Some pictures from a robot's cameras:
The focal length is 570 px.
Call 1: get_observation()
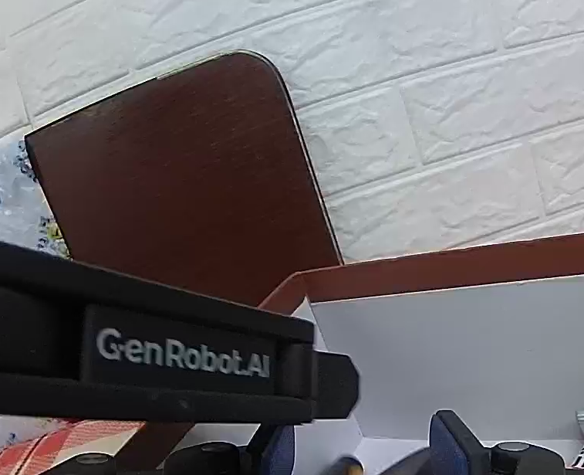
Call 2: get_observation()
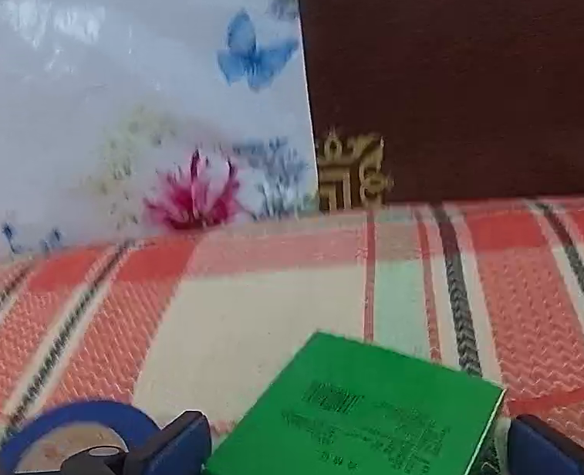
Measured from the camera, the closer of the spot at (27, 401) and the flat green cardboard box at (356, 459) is the flat green cardboard box at (356, 459).
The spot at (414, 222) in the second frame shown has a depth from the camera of 9.7 inches.
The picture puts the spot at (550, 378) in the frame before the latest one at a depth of 8.8 inches.
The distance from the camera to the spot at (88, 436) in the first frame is 16.0 inches.
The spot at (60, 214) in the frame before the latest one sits 16.8 inches from the camera.
